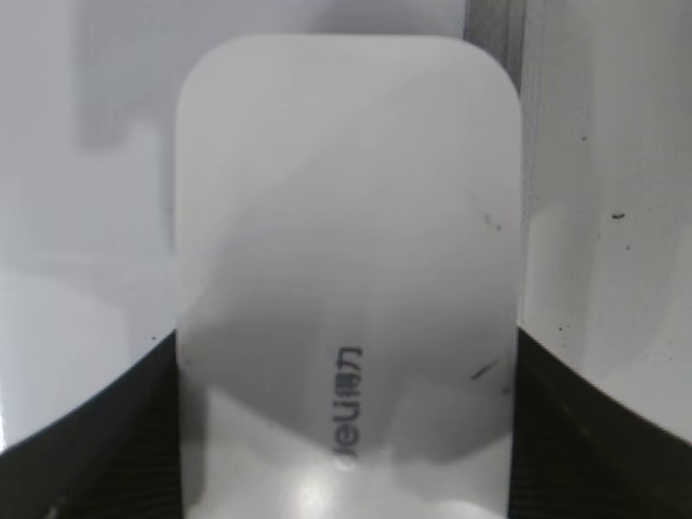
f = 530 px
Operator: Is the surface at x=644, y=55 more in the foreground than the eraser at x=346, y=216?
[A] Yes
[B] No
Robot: B
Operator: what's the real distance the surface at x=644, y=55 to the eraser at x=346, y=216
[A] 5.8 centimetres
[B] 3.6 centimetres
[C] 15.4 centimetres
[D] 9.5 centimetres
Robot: D
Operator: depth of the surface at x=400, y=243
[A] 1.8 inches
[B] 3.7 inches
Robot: B
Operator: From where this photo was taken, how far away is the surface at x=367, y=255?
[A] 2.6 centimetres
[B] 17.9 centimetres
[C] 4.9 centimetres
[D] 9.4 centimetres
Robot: D
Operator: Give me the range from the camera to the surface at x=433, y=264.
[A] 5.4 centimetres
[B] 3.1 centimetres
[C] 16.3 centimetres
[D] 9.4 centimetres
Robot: D
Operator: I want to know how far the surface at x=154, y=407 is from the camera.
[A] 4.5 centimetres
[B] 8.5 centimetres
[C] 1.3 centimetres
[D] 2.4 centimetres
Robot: B
